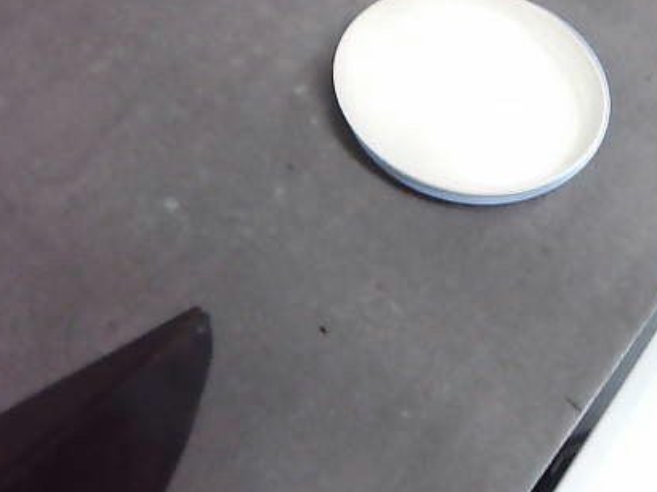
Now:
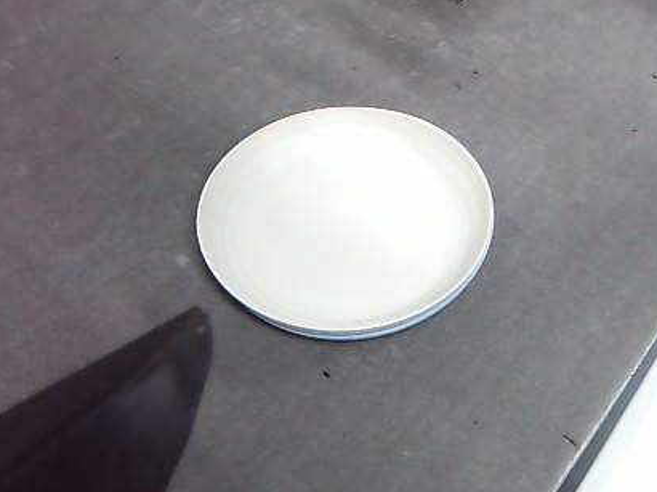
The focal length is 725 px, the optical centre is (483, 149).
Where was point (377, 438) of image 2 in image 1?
[376, 396]
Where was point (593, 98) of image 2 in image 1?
[607, 42]
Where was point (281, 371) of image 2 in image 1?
[277, 324]
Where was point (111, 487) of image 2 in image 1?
on the gripper
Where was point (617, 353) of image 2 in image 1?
[623, 314]
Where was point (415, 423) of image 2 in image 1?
[415, 382]
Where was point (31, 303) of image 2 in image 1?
[13, 247]
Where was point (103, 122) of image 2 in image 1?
[85, 52]
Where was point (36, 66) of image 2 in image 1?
out of view
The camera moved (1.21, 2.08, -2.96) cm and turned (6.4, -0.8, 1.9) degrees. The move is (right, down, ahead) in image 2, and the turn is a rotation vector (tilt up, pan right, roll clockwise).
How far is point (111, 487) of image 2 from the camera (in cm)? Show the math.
Same point in image 1: it moves with the camera, so can't triangulate
Depth by eye ≈ 9.5 cm
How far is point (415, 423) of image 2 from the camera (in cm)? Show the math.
Same point in image 1: (415, 382)
Lens distortion: small
Without the rotation = (415, 382) rotated by (-6.4, 0.8, -1.9) degrees = (432, 477)
Shift in y = 477 − 423 = 54 px
Pixels from centre = 477 − 149 = 328 px
Depth = (focal length × move down − pixels from centre × move ahead) / shift = (725 × 2.08 − 328 × (-2.96)) / 54 = (1508 − (-970.88)) / 54 = 2478.88 / 54 = 45.9 cm
